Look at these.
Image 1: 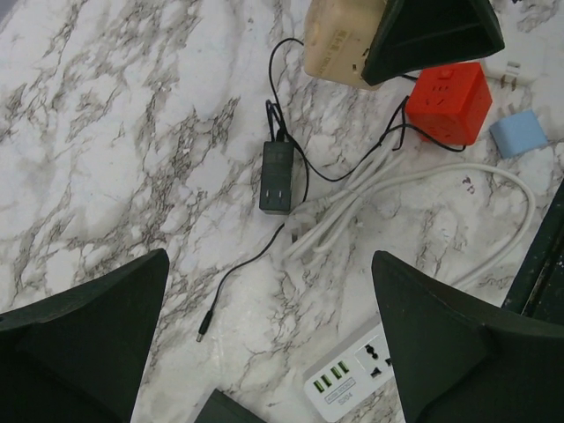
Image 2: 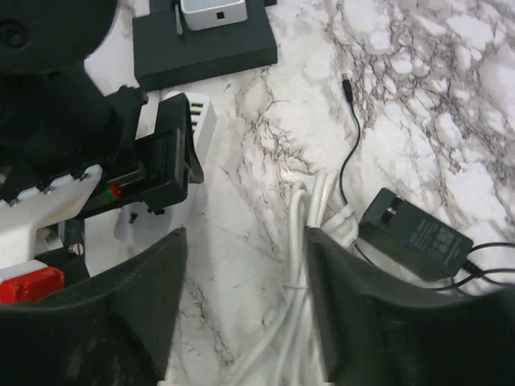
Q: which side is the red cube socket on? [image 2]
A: Left.
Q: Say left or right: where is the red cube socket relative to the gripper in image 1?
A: Right.
